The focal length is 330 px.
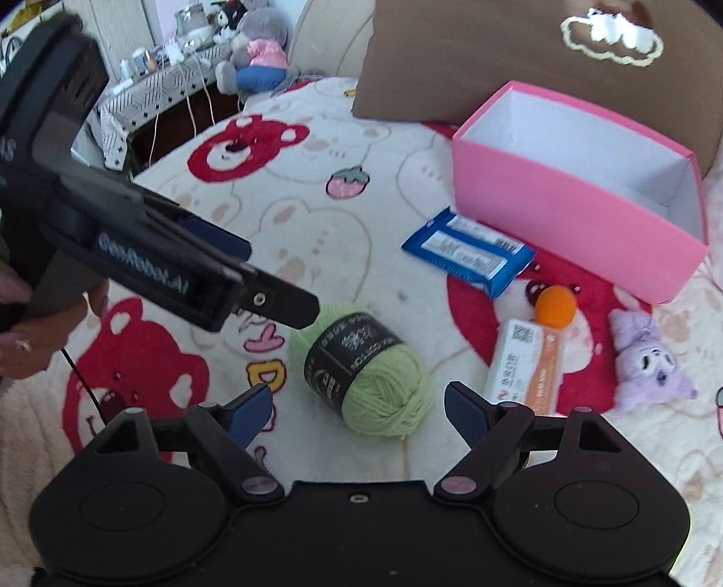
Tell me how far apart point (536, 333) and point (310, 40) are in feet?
3.35

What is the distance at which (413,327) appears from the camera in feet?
1.00

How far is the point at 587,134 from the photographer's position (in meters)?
0.34

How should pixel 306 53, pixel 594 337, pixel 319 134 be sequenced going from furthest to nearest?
1. pixel 306 53
2. pixel 319 134
3. pixel 594 337

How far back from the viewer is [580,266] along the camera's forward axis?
1.013 feet

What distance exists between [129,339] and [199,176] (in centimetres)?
32.5

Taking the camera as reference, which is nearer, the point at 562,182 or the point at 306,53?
the point at 562,182

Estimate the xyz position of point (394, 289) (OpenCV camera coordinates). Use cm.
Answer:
(3.5, -2.3, 33.4)

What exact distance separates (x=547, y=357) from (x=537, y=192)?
0.16 metres

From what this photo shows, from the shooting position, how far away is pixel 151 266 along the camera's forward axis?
8.4 centimetres

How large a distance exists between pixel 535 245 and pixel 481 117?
0.528 feet

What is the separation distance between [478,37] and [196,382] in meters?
0.59

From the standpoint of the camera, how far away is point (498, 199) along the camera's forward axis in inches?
12.68

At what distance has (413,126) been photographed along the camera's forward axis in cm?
50.7

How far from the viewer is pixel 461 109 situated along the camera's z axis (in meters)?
0.45

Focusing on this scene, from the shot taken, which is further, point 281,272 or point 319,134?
point 319,134

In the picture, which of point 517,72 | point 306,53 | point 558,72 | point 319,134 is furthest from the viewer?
point 306,53

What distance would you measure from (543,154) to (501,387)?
1.284 feet

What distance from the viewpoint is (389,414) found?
8.36 inches

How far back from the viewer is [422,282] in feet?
1.10

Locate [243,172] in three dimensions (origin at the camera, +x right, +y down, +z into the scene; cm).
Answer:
(-19.1, -23.1, 50.1)

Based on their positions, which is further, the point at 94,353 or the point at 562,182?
the point at 94,353

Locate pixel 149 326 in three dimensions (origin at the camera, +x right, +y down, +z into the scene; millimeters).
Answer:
(-251, 16, 347)
